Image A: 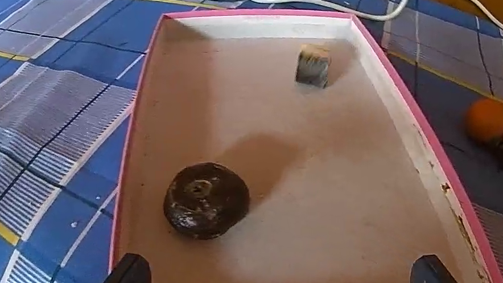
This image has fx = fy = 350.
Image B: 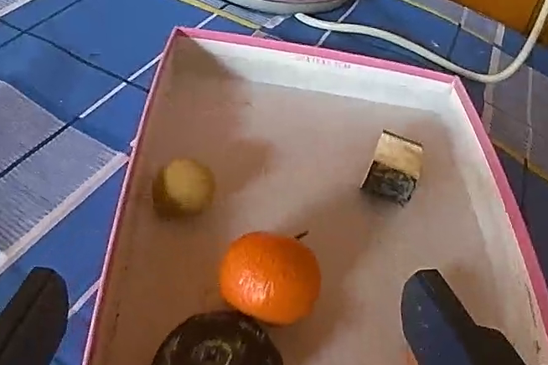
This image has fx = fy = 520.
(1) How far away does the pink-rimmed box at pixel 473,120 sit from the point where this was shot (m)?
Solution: Approx. 0.283 metres
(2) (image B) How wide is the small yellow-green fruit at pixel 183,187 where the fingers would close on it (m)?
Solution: Approx. 0.028 metres
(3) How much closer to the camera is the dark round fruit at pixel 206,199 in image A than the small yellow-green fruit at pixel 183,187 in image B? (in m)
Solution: 0.050 metres
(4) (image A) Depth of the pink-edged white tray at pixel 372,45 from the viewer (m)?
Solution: Approx. 0.290 metres
